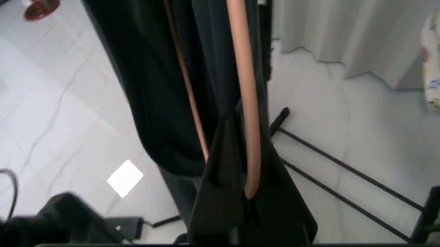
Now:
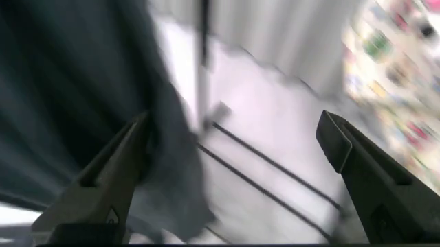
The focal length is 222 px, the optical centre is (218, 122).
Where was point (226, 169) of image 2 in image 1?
[293, 172]
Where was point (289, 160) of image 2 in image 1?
[361, 161]
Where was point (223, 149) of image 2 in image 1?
[289, 151]
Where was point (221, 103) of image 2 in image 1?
[283, 106]
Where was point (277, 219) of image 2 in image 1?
[350, 223]
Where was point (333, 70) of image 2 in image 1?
[410, 59]
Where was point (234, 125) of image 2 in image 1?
[296, 126]
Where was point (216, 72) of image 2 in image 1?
[276, 75]
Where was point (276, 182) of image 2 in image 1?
[347, 184]
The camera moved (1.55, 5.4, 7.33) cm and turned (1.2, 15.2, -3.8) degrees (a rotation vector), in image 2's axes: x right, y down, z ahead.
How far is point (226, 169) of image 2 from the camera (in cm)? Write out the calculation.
In image 1: (293, 172)
Lens distortion: small
Corrected for the turn = (293, 172) rotated by (-1.2, -15.2, 3.8) degrees = (228, 177)
Shift in y = 177 - 169 = 8 px, too small to triangulate
Depth by eye ≈ 104.6 cm
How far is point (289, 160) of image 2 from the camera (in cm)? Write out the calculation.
In image 1: (361, 161)
Lens distortion: small
Corrected for the turn = (361, 161) rotated by (-1.2, -15.2, 3.8) degrees = (286, 167)
Shift in y = 167 - 160 = 7 px, too small to triangulate
Depth by eye ≈ 109.4 cm
